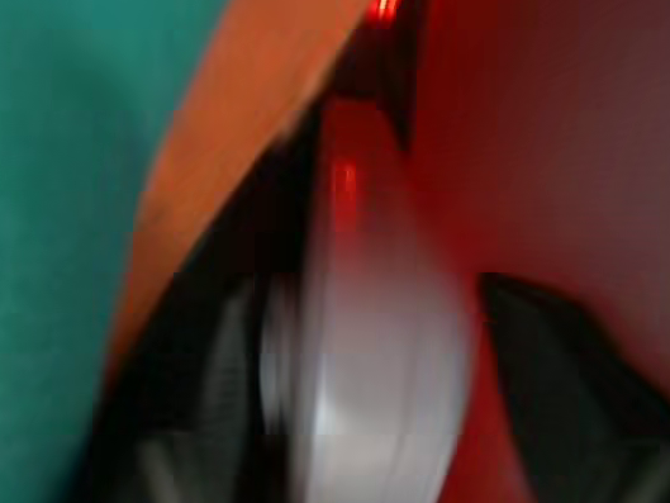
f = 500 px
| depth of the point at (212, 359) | 6.7 centimeters |
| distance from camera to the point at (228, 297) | 8.2 centimeters |
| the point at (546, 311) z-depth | 7.8 centimeters |
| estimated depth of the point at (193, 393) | 6.2 centimeters |
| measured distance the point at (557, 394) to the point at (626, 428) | 1.2 centimeters |
